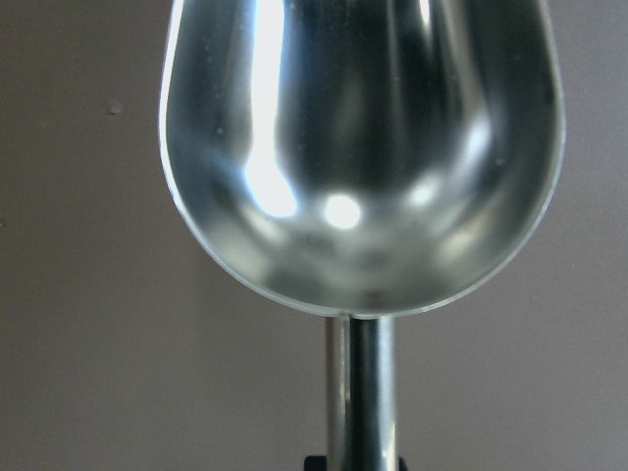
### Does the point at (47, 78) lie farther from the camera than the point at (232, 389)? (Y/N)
N

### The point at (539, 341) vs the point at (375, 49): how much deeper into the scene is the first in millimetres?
approximately 131 millimeters

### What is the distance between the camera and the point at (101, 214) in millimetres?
approximately 232 millimeters

